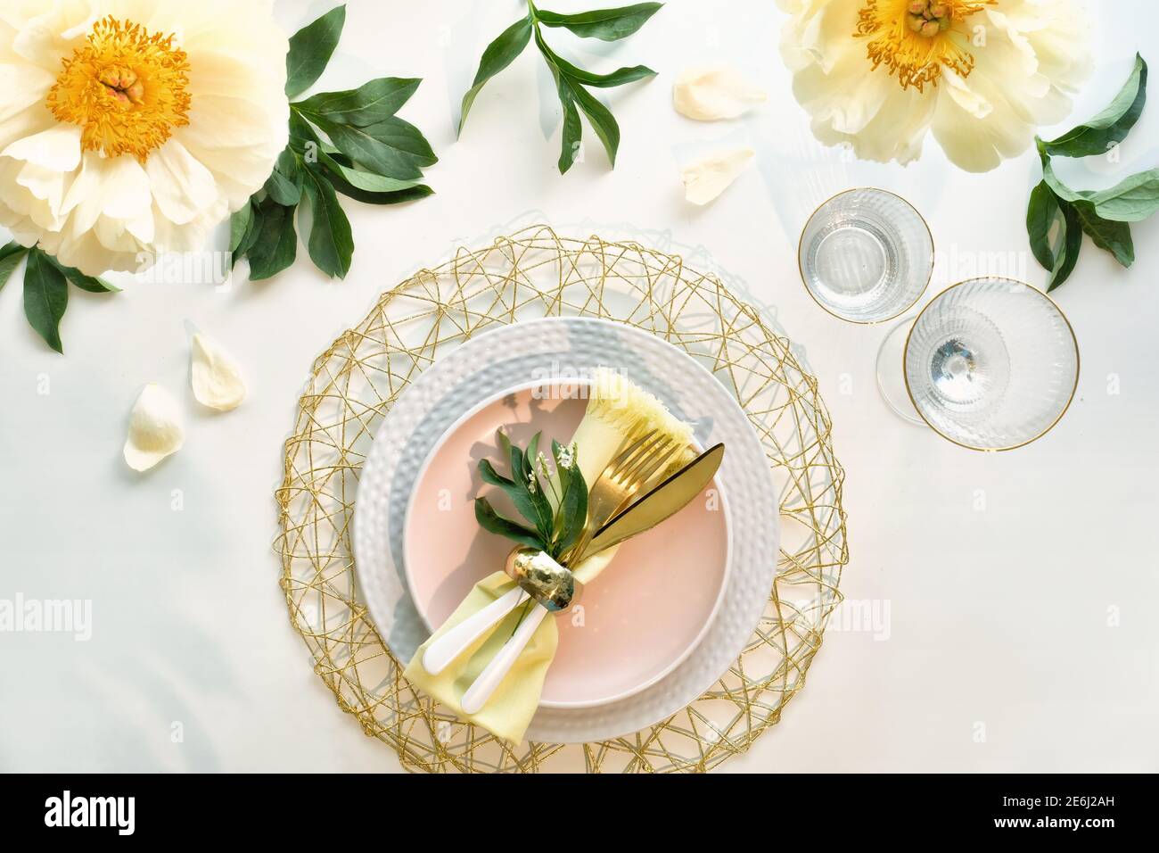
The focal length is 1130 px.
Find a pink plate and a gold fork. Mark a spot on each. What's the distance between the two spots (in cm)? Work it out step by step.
Pink plate: at (621, 594), depth ~ 73.5 cm
Gold fork: at (598, 516), depth ~ 70.8 cm
Offset in the image plane ~ 5.6 cm
Depth offset = 73.5 - 70.8 = 2.7 cm
Straight-line distance = sqrt(offset in the image plane**2 + depth offset**2) = sqrt(5.6**2 + 2.7**2) = 6.2 cm
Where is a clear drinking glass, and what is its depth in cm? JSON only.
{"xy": [982, 363], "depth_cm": 77.2}
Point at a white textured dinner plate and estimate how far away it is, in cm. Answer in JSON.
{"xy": [552, 363], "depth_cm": 74.0}
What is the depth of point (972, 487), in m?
0.803
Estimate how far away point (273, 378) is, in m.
0.779
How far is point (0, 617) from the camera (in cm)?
77.5
